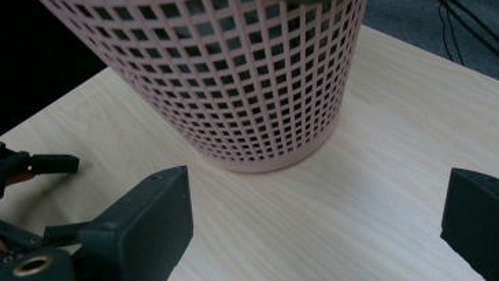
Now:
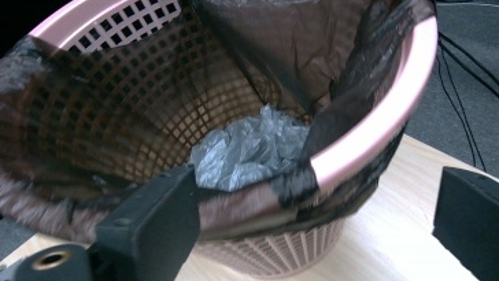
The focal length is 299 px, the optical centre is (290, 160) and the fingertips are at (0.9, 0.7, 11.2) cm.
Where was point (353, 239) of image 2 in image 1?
[344, 138]
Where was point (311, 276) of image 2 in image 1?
[300, 173]
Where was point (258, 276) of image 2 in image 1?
[240, 170]
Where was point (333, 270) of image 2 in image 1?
[324, 168]
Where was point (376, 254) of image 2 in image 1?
[369, 152]
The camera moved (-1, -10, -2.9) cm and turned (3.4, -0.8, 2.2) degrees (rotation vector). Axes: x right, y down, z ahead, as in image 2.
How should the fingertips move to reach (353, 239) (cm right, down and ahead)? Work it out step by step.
Same point in image 1: (344, 138)
Lens distortion: small
Without the rotation = (344, 138) rotated by (-3.4, 0.8, -2.2) degrees = (348, 154)
Parallax in y = 154 - 239 = -85 px
Pixels from centre = 154 - 160 = -6 px
Depth = (focal length * move down - pixels from centre * move ahead) / parallax = (299 * (-10) - (-6) * (-2.9)) / (-85) = (-2990 - 17.4) / (-85) = -3007.4 / (-85) = 35.4 cm
Right of the camera = (x - centre x) * depth / focal length = (353 - 290) * 35.4 / 299 = 7.5 cm
Down from the camera = (y - centre y) * depth / focal length = (239 - 160) * 35.4 / 299 = 9.4 cm
Offset = (right, down, depth) - fingertips = (7.5, 9.4, 35.4) - (0.9, 0.7, 11.2) = (6.6, 8.7, 24.2) cm
Between the fingers? no
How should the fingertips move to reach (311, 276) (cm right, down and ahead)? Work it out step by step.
Same point in image 1: (300, 173)
Lens distortion: small
Without the rotation = (300, 173) rotated by (-3.4, 0.8, -2.2) degrees = (305, 190)
Parallax in y = 190 - 276 = -86 px
Pixels from centre = 190 - 160 = 30 px
Depth = (focal length * move down - pixels from centre * move ahead) / parallax = (299 * (-10) - 30 * (-2.9)) / (-86) = (-2990 - (-87)) / (-86) = -2903 / (-86) = 33.8 cm
Right of the camera ~ 2.5 cm
Down from the camera ~ 13.2 cm
Offset = (right, down, depth) - fingertips = (2.5, 13.2, 33.8) - (0.9, 0.7, 11.2) = (1.6, 12.5, 22.6) cm
Between the fingers? no
